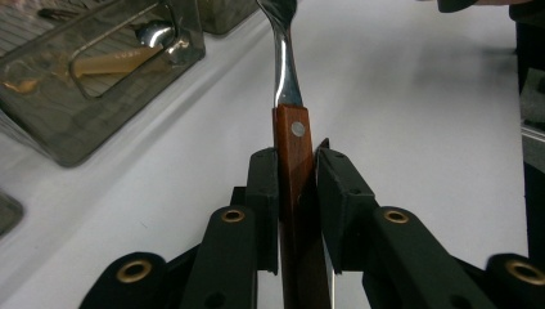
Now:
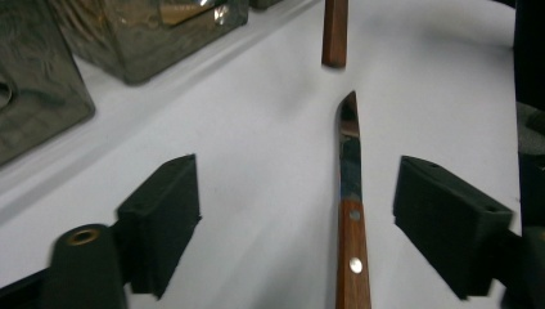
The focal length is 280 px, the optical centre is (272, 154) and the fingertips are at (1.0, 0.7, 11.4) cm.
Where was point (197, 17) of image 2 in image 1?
[141, 68]
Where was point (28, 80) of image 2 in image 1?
out of view
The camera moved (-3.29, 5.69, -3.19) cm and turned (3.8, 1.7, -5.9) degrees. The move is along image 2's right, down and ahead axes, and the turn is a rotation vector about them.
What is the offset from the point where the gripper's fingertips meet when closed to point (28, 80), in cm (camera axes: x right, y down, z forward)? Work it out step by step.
Match in image 1: out of view, so can't triangulate
Estimated depth ≈ 13.9 cm
Right of the camera = (x − centre x) × depth / focal length = (28 − 272) × 13.9 / 280 = -12.1 cm
Down from the camera = (y − centre y) × depth / focal length = (80 − 154) × 13.9 / 280 = -3.7 cm
From the fingertips = (right, down, depth) − fingertips = (-12.1, -3.7, 13.9) − (1.0, 0.7, 11.4) = (-13.1, -4.4, 2.5) cm
Between the fingers? no
